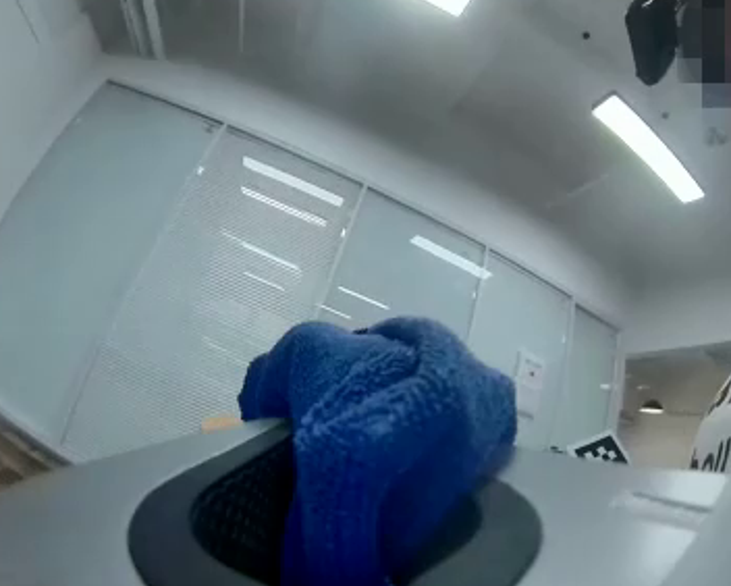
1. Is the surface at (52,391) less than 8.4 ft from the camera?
Yes.
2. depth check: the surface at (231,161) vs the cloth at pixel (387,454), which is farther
surface at (231,161)
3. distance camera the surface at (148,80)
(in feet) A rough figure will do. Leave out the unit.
6
